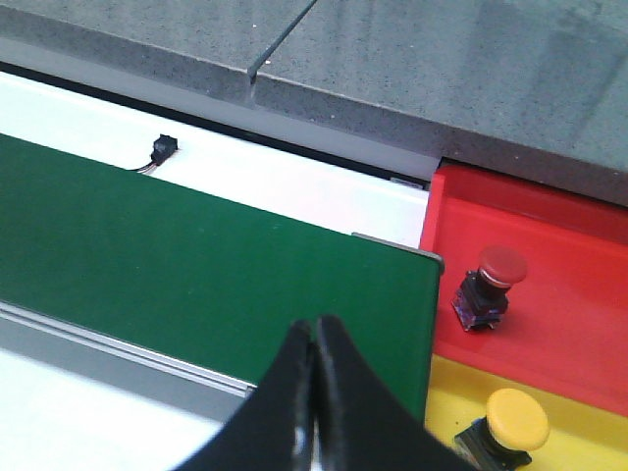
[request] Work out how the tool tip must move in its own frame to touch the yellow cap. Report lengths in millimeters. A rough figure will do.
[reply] 121 right, then 144 down, then 140 forward
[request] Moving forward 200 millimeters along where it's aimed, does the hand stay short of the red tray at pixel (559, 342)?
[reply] yes
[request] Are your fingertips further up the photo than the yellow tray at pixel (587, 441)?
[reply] yes
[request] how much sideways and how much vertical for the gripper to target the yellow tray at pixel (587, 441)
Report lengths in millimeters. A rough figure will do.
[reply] 206 right, then 213 down
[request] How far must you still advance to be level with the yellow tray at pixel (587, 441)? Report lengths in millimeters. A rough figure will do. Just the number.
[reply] 192
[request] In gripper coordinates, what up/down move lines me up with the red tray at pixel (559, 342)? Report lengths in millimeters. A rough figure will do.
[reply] 179 down
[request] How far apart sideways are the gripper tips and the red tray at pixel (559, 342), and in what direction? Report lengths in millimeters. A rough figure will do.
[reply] 215 right
